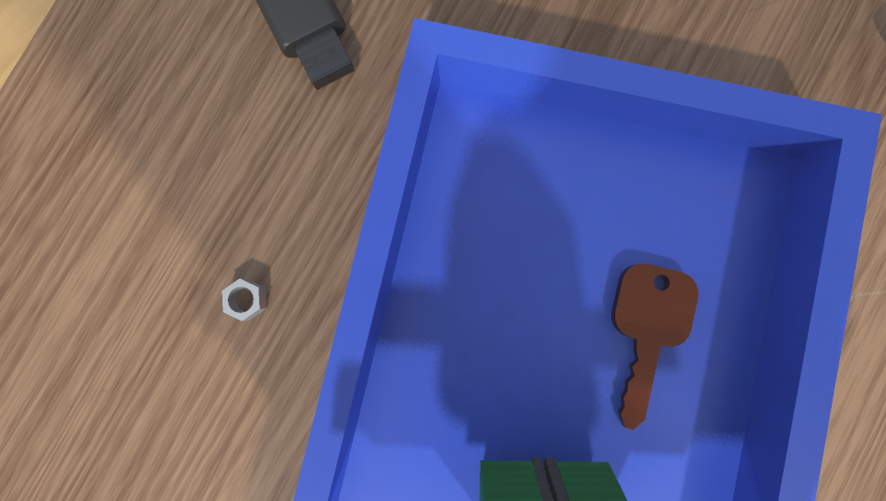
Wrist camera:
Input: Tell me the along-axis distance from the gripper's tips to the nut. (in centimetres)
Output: The axial distance from the jaws to the nut is 1.8 centimeters.
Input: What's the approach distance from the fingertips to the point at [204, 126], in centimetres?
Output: The approach-axis offset between the TCP and the point at [204, 126] is 3.6 centimeters.
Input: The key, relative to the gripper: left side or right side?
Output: The side of the gripper that the key is on is the right.
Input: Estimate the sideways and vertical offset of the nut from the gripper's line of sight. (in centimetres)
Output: You point straight at the nut after moving 8.0 centimeters left and 4.2 centimeters up.
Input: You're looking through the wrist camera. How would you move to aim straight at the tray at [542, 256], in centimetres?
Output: You point straight at the tray after moving 0.2 centimeters right and 5.3 centimeters up.
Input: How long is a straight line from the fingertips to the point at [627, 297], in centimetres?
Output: The point at [627, 297] is located 5.1 centimeters from the end effector's fingertips.
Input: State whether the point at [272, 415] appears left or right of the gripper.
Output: To center on the point at [272, 415], the arm must translate left.
